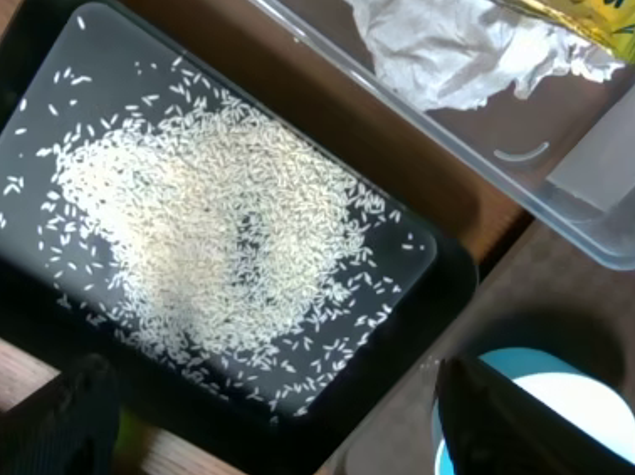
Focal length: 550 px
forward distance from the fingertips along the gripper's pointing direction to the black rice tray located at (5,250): 20.1 centimeters
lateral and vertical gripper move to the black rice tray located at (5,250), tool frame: 15.7 centimeters to the left / 10.0 centimeters down
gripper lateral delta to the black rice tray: 15.7 centimeters to the left
